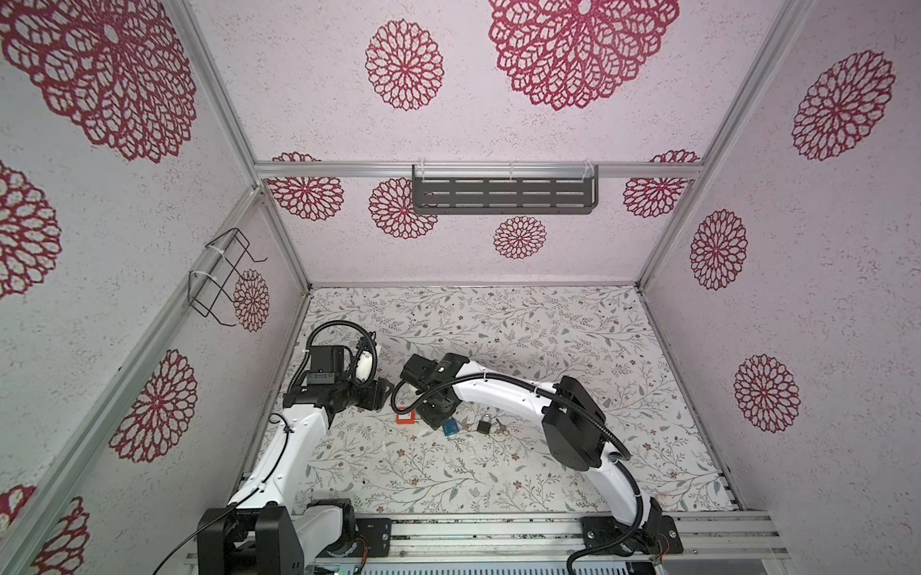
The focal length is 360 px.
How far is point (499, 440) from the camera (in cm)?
89.9
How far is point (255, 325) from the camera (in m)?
0.988
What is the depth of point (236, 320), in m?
0.906
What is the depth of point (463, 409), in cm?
94.9
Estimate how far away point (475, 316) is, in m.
1.149
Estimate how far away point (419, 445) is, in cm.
88.8
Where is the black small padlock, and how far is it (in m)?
(485, 428), 0.915 m
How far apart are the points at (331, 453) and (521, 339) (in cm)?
61.3
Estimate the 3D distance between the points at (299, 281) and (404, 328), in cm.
42.4
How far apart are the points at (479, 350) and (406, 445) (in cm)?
34.5
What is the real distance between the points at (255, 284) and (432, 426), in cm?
63.7
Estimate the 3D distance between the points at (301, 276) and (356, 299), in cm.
20.6
